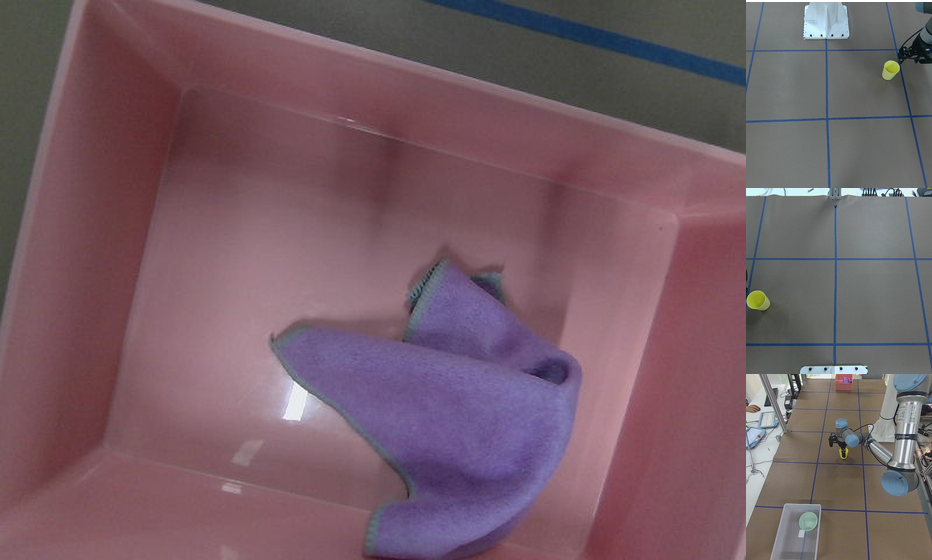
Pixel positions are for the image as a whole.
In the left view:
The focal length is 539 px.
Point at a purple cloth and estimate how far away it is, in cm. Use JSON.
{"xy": [461, 426], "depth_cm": 28.9}
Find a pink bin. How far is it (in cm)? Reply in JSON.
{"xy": [246, 210], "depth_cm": 31.0}
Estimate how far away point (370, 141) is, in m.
0.310
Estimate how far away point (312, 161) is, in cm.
31.0
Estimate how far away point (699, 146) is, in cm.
21.7
